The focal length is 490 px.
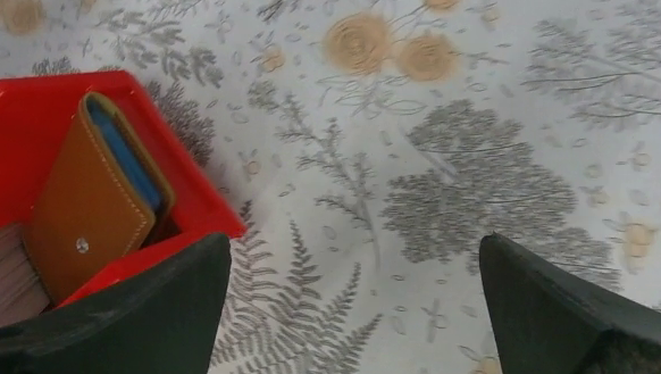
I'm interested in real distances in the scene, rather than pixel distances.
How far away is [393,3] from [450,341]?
18.9cm

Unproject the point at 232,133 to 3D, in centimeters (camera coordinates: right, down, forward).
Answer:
(-5.7, -3.1, 29.0)

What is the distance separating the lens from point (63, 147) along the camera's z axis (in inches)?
9.83

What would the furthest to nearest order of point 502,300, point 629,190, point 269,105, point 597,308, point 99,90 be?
1. point 269,105
2. point 99,90
3. point 629,190
4. point 502,300
5. point 597,308

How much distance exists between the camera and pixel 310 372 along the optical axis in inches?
9.87

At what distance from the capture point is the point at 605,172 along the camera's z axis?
0.777 ft

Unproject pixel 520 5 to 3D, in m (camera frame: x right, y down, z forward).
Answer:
(0.105, -0.101, 0.265)

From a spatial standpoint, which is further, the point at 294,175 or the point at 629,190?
the point at 294,175

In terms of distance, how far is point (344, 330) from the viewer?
0.25 metres

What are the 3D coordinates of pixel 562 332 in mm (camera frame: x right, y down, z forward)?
(41, 26, 85)

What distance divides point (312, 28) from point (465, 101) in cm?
10.0

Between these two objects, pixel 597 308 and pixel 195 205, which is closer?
pixel 597 308

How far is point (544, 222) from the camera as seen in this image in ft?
0.78

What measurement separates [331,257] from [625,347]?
7.85 inches

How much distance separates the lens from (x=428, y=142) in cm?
26.1

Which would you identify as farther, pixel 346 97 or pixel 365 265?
pixel 346 97

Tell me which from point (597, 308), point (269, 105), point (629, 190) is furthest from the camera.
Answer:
point (269, 105)

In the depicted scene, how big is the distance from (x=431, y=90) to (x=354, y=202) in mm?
74

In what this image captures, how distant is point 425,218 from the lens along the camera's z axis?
0.830ft

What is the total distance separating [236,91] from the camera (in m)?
0.29

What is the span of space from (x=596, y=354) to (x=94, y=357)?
0.249 ft

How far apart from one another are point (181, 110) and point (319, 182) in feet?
0.33

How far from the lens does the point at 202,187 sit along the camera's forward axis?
25.4 centimetres
